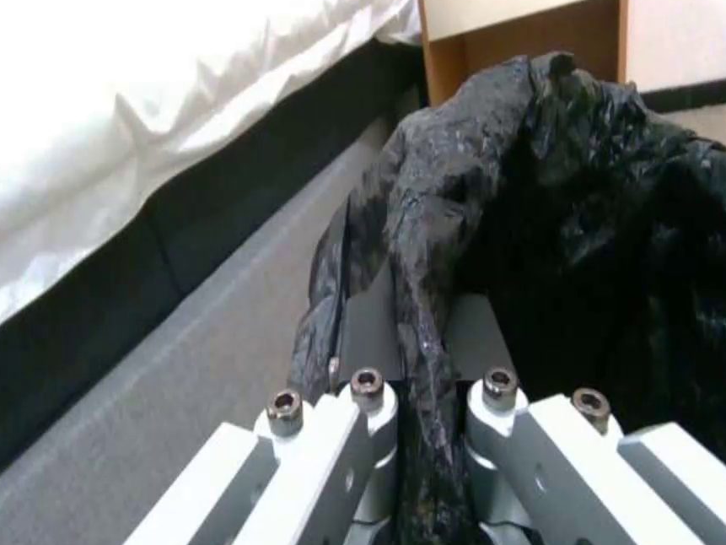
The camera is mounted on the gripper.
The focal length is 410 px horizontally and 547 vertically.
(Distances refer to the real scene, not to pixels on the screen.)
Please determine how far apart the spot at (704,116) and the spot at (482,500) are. 1.215 m
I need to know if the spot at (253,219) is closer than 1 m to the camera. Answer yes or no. Yes
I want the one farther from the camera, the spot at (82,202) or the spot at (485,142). The spot at (82,202)
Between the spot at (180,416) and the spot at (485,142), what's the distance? 0.429 m
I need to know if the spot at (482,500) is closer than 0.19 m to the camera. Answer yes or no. Yes
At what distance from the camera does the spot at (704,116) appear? 0.960 m
